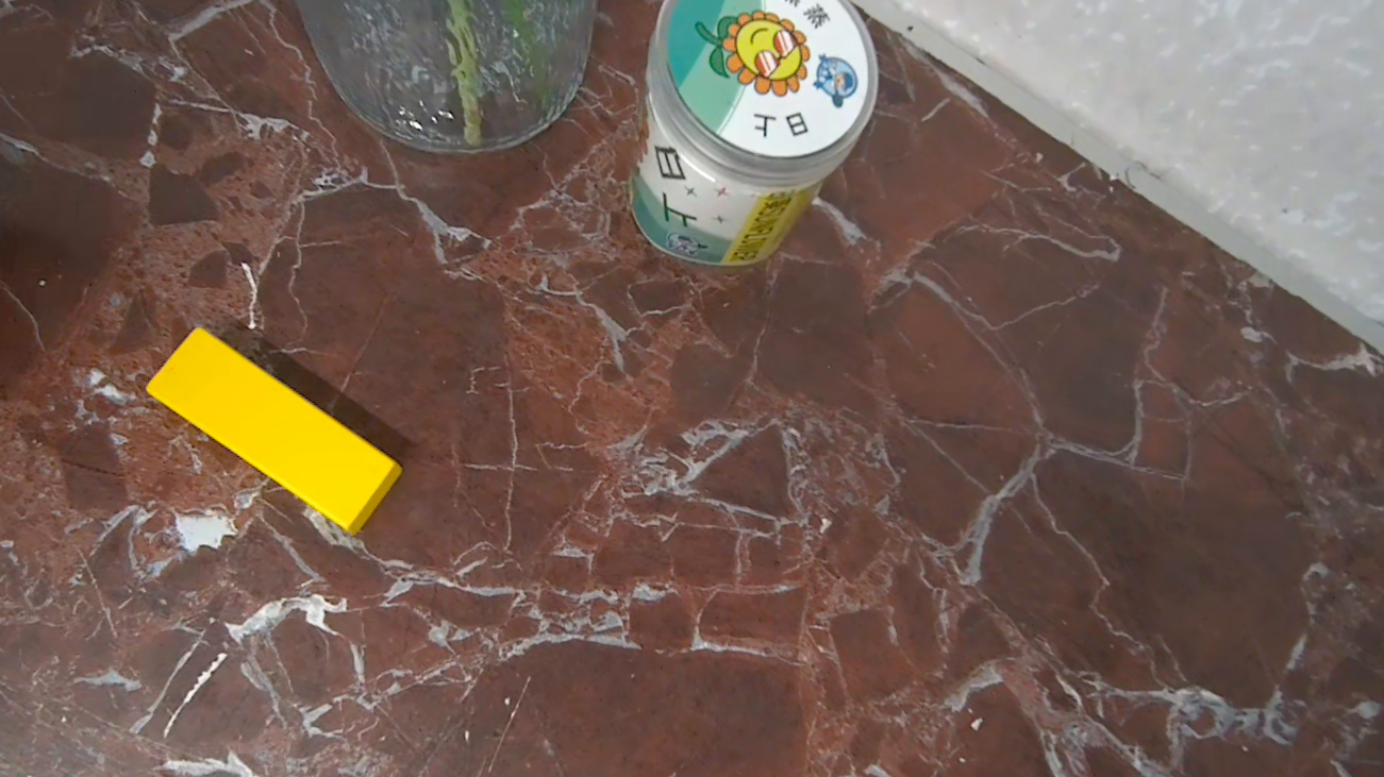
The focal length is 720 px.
- Estimate the actual length of the yellow block at (292, 441). Reply in plain English.
- around 93 mm
- Let me know the depth of the yellow block at (292, 441). Reply in plain English.
- It's 273 mm away.
